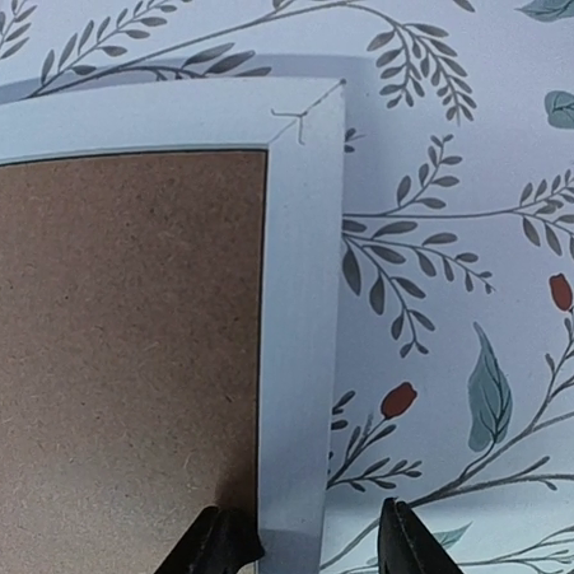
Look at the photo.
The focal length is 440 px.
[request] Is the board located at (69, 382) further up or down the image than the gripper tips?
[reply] Up.
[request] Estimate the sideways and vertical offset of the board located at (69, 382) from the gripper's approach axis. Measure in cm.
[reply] 5.6 cm to the left, then 3.0 cm up.
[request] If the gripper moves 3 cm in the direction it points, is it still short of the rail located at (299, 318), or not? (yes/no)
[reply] No.
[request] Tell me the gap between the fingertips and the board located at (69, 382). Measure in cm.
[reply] 6.5 cm.
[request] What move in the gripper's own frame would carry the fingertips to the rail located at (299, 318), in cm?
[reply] 0.1 cm to the left, then 4.7 cm up, then 1.4 cm forward.
